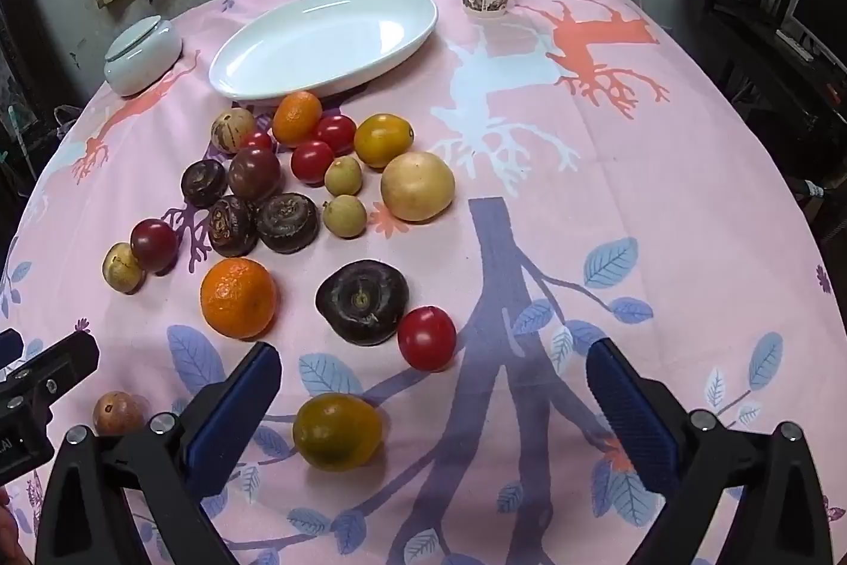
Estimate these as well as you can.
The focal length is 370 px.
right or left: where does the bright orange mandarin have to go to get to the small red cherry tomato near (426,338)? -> right
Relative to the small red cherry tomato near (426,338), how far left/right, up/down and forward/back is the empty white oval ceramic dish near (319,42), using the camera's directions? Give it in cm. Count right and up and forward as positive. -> [-12.8, 27.2, 19.2]
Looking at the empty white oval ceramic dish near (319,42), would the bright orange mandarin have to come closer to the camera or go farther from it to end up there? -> farther
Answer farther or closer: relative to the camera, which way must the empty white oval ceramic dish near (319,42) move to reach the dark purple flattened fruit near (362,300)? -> closer
